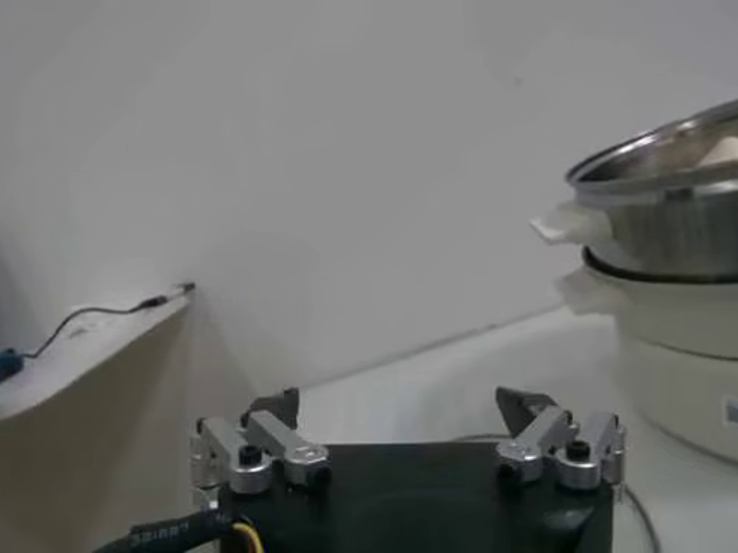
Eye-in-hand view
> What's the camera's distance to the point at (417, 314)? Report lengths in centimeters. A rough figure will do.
about 74 centimeters
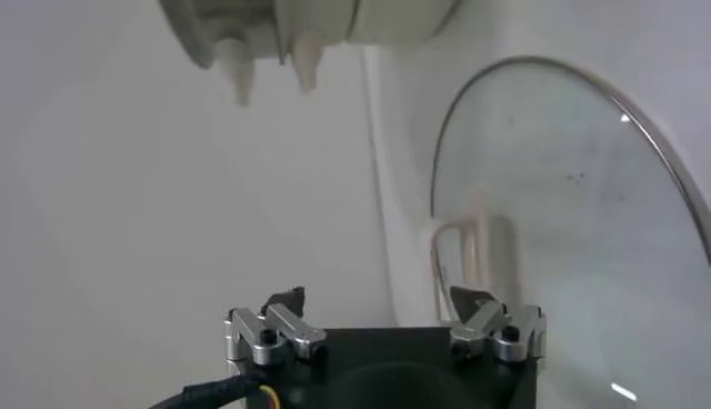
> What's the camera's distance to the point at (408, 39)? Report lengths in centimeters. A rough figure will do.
about 32 centimeters
